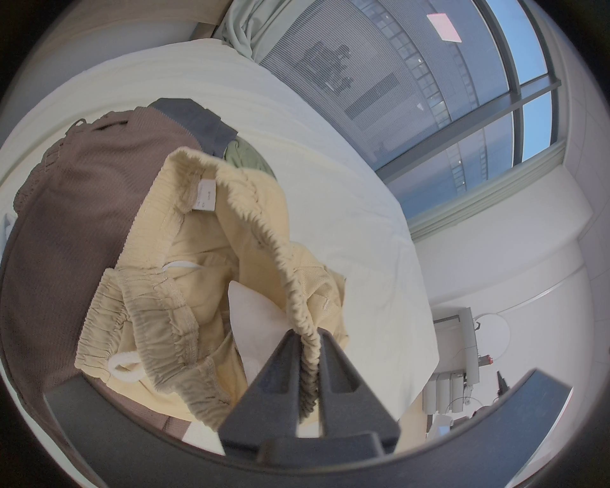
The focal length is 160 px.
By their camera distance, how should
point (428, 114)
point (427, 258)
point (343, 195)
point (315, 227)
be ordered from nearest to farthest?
point (315, 227), point (343, 195), point (428, 114), point (427, 258)

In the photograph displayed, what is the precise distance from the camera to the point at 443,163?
3.646 ft

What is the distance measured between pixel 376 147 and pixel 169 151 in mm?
1489

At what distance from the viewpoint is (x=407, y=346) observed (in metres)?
0.469

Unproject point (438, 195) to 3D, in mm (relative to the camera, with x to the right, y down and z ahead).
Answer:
(1458, -531, 1438)

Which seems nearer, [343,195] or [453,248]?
[343,195]

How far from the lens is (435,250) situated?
173.1 centimetres

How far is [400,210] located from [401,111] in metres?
0.854

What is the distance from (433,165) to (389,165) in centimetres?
41.7

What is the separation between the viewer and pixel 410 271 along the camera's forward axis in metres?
0.806

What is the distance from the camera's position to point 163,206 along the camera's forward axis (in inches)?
4.50

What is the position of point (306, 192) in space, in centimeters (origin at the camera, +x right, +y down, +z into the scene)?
(0.4, -11.9, 36.6)

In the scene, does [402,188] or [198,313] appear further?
[402,188]

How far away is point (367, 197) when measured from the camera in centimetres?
70.7

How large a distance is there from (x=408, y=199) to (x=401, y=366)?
1629 millimetres

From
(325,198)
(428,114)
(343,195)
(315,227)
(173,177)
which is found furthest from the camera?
(428,114)

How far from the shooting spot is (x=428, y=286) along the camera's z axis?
174.1 cm

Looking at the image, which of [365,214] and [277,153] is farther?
[365,214]

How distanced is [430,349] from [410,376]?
0.423 metres

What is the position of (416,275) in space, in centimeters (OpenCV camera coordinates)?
(69.4, 19.0, 89.6)

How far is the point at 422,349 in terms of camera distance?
1.901ft

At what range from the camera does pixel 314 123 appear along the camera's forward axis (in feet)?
2.102

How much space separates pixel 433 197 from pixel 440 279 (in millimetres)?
1016
